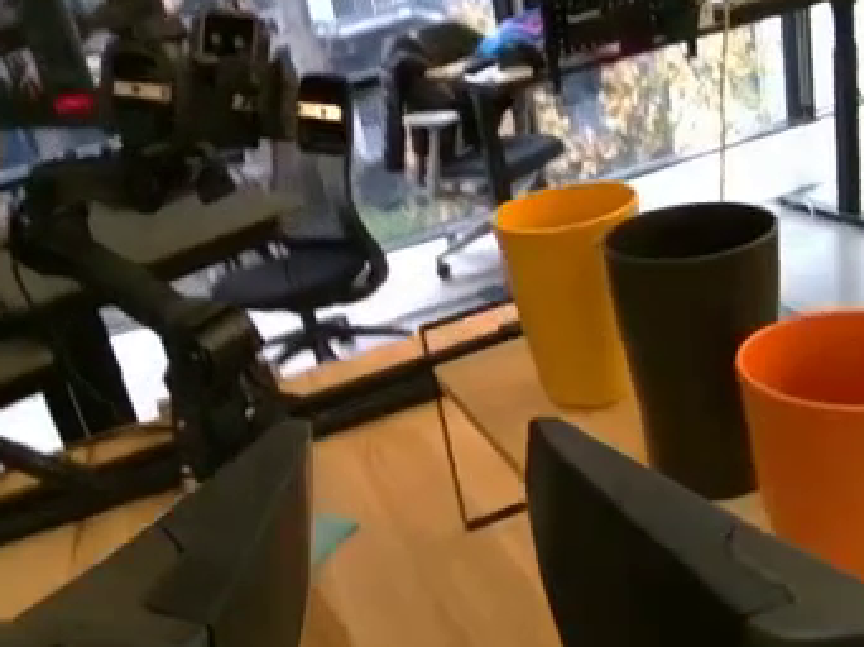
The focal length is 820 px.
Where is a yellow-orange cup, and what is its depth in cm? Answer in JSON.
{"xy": [569, 309], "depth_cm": 46.9}
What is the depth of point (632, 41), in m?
2.490
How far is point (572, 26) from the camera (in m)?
2.425
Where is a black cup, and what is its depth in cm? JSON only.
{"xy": [698, 332], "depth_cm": 36.4}
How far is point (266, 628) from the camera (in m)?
0.074
